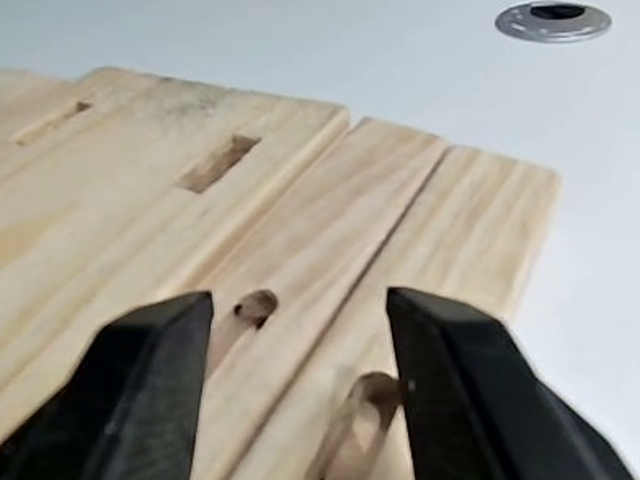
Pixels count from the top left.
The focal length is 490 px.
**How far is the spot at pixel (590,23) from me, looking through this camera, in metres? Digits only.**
0.307

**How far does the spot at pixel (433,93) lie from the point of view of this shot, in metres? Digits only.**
0.258

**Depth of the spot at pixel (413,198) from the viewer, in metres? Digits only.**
0.157

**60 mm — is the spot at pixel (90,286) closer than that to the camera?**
no

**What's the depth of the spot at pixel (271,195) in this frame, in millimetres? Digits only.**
157

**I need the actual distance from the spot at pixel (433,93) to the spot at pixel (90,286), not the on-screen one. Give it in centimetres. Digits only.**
19.4

